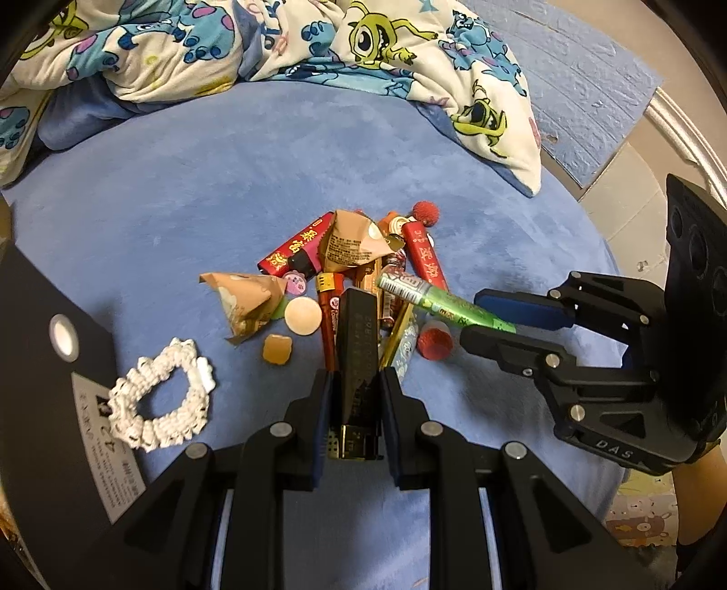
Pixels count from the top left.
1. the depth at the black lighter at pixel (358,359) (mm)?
118
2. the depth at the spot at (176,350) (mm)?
146
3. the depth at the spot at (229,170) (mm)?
245
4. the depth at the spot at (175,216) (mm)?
208
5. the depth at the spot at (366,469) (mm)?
149
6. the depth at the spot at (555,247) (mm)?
276
